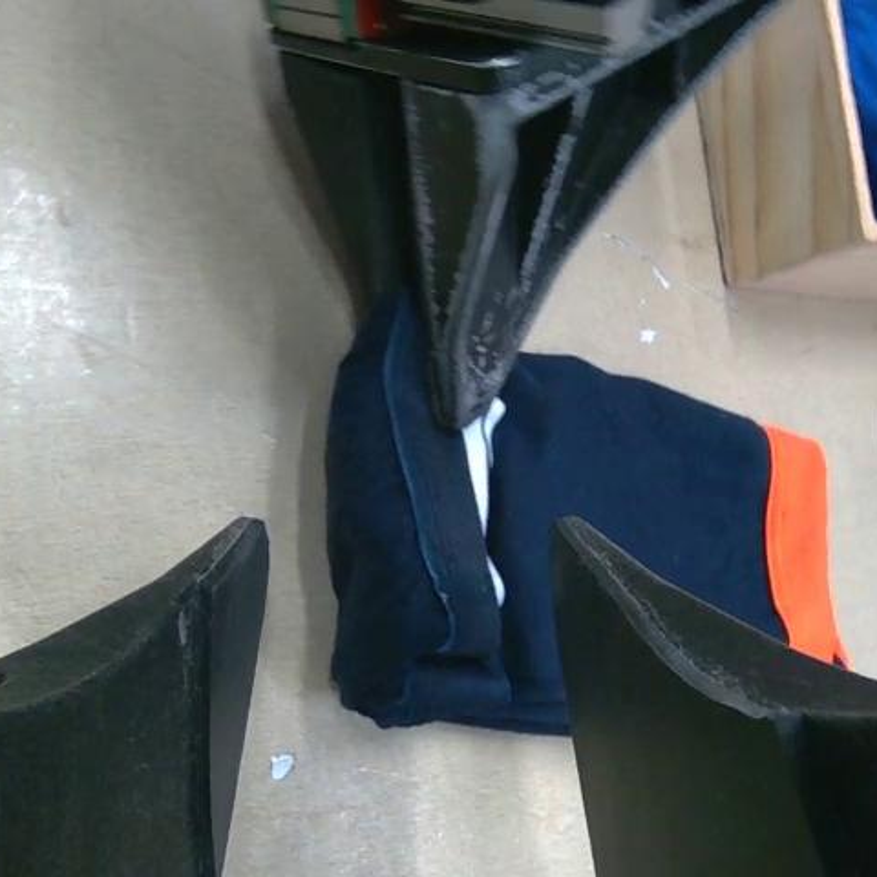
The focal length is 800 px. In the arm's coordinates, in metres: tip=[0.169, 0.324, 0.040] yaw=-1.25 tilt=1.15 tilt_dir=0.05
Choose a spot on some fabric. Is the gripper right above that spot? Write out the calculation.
Fabric: pixel (700, 485)
Where the gripper would land: (368, 538)
Offset right in the picture ≈ 0.112 m
Offset up in the picture ≈ 0.020 m
Picture right, in the arm's axes = (cos(yaw), sin(yaw)) = (cos(-1.25), sin(-1.25)) = (0.315, -0.949)
Picture up, in the arm's axes = (-sin(yaw), cos(yaw)) = (0.949, 0.315)
Move = offset right × picture right + offset up × picture up = 0.112 × (0.315, -0.949) + 0.020 × (0.949, 0.315) = (0.054, -0.100) m
New position = tip + move = (0.169, 0.324) + (0.054, -0.100) = (0.223, 0.224) m
Length of the move = √(0.054² + (-0.100)²) = 0.114 m
Lined up (within 0.02 m)? 0.114 ≥ 0.02, so no
